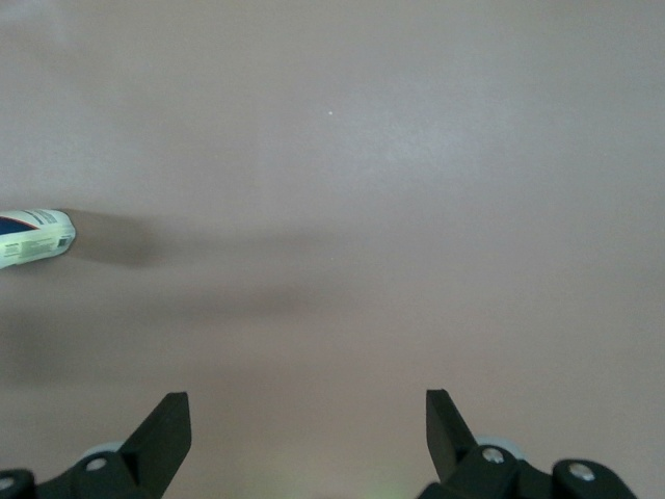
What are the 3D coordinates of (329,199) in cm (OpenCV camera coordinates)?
(-0.8, -7.9, 61.5)

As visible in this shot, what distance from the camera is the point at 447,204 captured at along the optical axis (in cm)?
61.4

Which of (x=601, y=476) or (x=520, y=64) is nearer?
(x=601, y=476)

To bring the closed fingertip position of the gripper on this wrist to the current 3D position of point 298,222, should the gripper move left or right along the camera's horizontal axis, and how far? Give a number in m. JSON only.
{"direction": "left", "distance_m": 0.045}

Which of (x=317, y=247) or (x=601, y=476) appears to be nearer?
(x=601, y=476)

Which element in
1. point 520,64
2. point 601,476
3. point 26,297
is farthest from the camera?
point 26,297

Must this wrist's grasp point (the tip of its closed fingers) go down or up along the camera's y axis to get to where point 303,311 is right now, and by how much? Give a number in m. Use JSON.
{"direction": "down", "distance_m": 0.037}

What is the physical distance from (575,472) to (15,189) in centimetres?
77.7

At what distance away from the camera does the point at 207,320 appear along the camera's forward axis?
2.132ft

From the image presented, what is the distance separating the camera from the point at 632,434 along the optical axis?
672mm

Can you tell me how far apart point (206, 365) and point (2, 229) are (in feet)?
1.11

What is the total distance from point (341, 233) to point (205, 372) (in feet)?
1.06

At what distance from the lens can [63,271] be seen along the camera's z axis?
0.64 meters

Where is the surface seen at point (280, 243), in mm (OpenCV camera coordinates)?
(-85, -12, 627)

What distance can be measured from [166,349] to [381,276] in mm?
373

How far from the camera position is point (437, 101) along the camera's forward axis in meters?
0.59

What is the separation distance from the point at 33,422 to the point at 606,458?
982mm

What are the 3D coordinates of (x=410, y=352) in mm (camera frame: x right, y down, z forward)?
(124, 166, 654)

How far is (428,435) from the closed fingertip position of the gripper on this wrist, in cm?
5.1

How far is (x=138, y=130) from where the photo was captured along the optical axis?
601 mm

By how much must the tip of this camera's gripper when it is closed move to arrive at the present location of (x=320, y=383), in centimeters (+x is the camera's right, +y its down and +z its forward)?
(-1.3, 15.9, 50.2)

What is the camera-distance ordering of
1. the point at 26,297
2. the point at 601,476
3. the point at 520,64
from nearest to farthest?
the point at 601,476, the point at 520,64, the point at 26,297

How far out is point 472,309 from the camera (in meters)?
0.64

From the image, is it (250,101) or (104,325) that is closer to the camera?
(250,101)

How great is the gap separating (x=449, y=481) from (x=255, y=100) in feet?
1.94

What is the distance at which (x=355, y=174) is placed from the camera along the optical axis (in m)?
0.61

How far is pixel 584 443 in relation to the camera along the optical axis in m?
0.68
